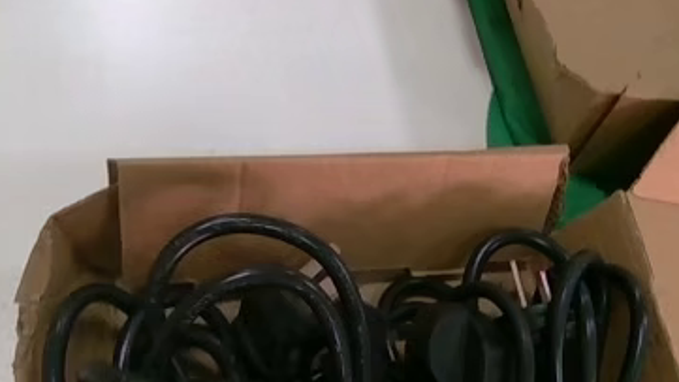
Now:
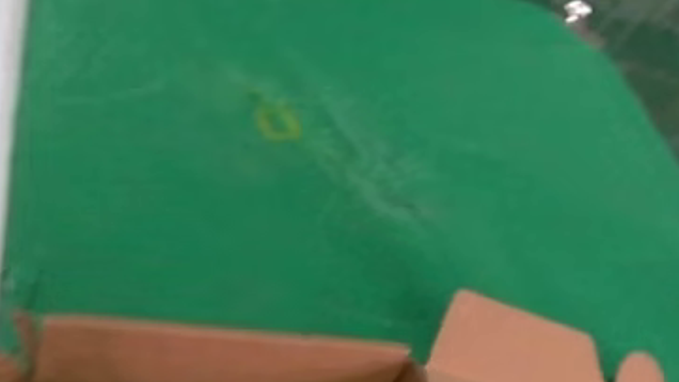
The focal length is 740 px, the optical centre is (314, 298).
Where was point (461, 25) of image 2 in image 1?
out of view
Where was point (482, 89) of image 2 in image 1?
out of view
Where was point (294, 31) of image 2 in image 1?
out of view
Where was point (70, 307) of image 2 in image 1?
out of view
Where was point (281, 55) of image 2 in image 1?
out of view
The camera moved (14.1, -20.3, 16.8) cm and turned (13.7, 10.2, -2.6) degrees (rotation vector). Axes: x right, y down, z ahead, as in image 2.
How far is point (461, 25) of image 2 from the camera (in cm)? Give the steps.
In image 1: out of view, so can't triangulate
Depth by eye ≈ 72.7 cm
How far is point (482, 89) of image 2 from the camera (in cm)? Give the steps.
In image 1: out of view, so can't triangulate
Depth by eye ≈ 66.1 cm
